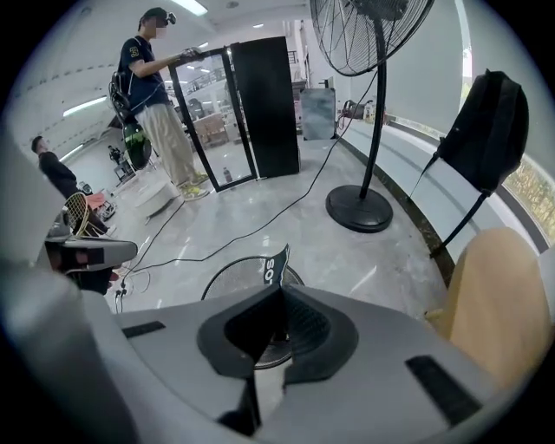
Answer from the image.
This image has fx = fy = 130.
In this picture, how far from the camera is the bin at 227,280?
A. 30.3 cm
B. 44.1 cm
C. 20.8 cm
A.

So how far away from us is the point at 294,162 in this picture?
A. 16.1 cm
B. 102.6 cm
C. 55.4 cm
D. 29.9 cm
B.

So how much further back is the point at 392,138 than the wrapper at 276,264, then?
A. 50.1 cm
B. 100.5 cm
A.

For the point at 287,108 and the point at 277,261, whose distance to the camera is larger?
A. the point at 277,261
B. the point at 287,108
B.

Which is the closer of the two, the point at 350,218 or the point at 350,264?
A. the point at 350,218
B. the point at 350,264
B.

